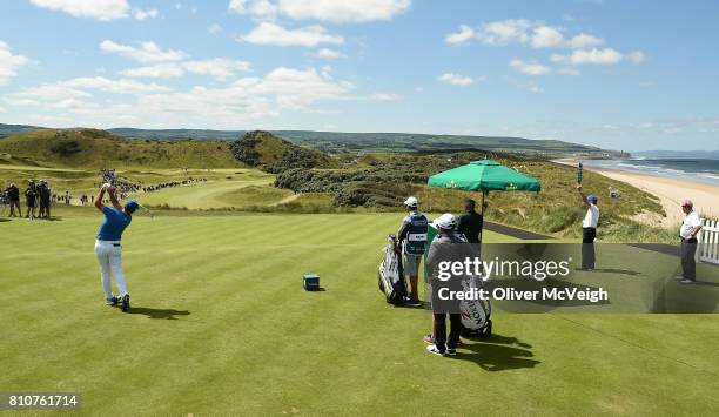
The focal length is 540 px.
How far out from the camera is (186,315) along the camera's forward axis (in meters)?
11.2

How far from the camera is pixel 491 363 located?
8.92m

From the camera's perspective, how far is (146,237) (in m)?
23.7

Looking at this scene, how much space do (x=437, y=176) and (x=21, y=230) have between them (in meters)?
21.7

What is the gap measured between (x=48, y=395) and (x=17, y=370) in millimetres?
1260

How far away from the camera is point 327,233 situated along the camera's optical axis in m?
25.5

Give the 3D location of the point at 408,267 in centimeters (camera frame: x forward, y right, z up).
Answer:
(1221, 110, -133)

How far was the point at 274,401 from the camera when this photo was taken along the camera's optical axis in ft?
24.1

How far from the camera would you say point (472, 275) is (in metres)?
9.41

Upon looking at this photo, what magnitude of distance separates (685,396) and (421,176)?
65864 millimetres

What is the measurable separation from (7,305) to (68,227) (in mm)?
17232

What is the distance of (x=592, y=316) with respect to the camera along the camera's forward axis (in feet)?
37.8

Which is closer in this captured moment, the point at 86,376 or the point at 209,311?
the point at 86,376

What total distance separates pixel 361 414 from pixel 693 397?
15.5 ft

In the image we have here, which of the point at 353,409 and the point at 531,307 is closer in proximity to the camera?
the point at 353,409

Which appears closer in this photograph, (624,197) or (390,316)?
(390,316)

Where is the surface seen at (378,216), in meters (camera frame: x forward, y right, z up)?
(32.09, 1.15, -0.49)

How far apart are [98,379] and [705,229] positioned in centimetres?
1739

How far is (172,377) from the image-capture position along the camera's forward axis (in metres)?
8.00

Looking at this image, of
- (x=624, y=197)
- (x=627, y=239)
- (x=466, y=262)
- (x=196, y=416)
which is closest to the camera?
(x=196, y=416)

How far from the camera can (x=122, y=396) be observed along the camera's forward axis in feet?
24.0

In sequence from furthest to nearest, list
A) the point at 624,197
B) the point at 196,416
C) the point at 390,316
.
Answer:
the point at 624,197 → the point at 390,316 → the point at 196,416

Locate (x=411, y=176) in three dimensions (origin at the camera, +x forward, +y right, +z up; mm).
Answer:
(71188, 6882, 4176)
